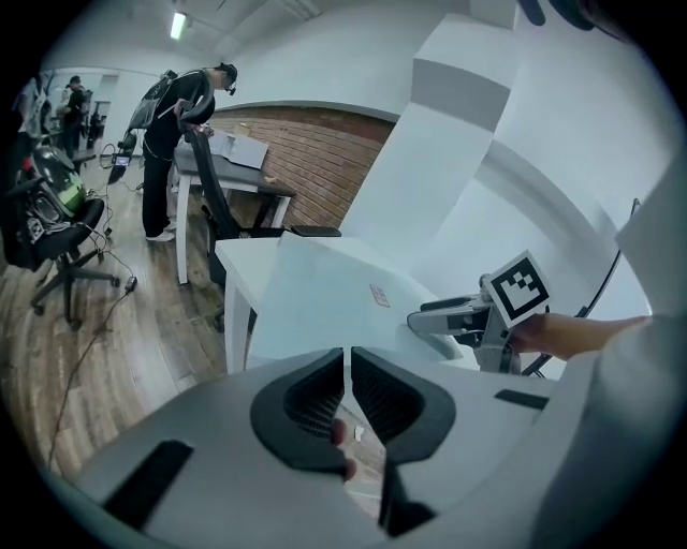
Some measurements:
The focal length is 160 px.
Operator: distance the brick wall located at (321, 162) and the point at (403, 343)
(in millimetres) Write numbers in words.
Robot: One thousand one hundred ninety-seven millimetres
Operator: From where this photo was taken, how far away is the point at (380, 160)? (in millimetres) Write numbers in words.
Robot: Six hundred forty-eight millimetres
